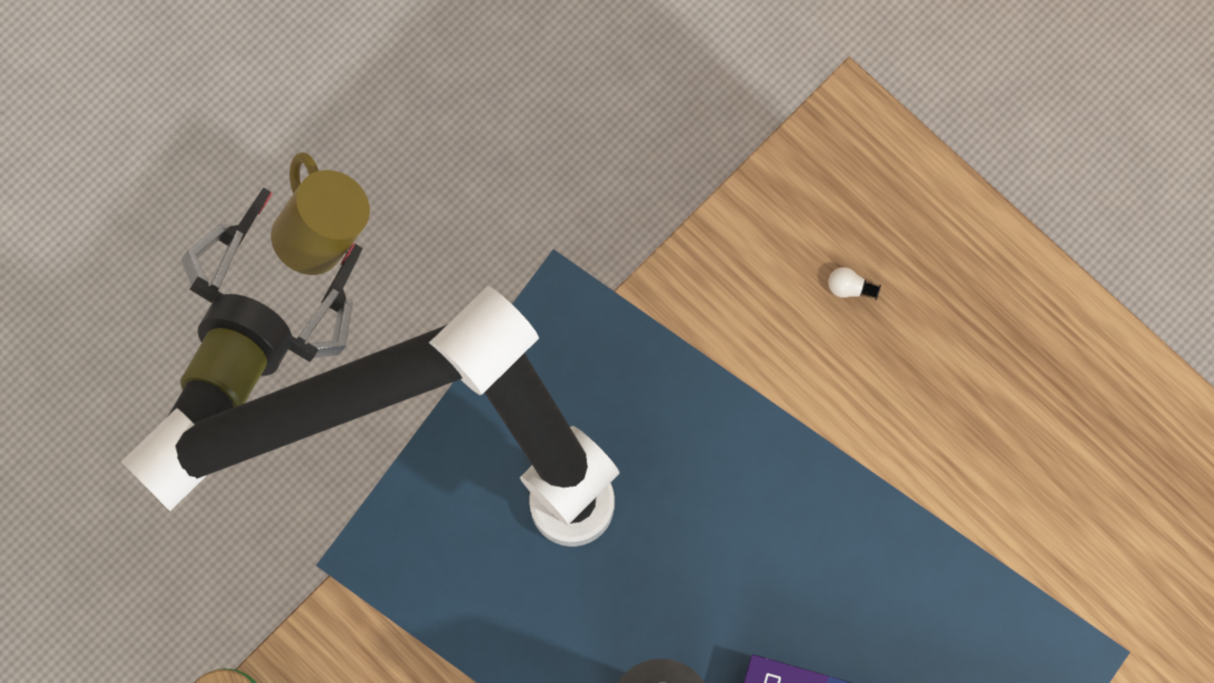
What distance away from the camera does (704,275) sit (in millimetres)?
2748

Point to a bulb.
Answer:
[851, 285]

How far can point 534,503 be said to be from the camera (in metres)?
2.661

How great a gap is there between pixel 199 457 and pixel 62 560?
3.268ft

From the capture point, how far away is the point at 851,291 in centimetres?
272.1

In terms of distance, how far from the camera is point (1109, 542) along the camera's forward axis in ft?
8.816

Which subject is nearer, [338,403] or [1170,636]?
[338,403]

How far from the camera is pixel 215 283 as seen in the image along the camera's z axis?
251.2cm

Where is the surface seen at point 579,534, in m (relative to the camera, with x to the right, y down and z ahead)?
(-0.026, 0.181, 2.654)

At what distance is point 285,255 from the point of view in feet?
8.522

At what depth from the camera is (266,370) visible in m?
2.521

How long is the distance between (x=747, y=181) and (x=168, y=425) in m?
0.659

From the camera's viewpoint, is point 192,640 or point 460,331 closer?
point 460,331

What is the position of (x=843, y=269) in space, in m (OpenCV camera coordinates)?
(0.227, -0.069, 2.722)

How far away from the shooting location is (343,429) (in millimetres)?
3376

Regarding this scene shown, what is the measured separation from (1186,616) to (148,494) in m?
1.290

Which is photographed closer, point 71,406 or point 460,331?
point 460,331

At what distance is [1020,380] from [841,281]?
0.197 metres
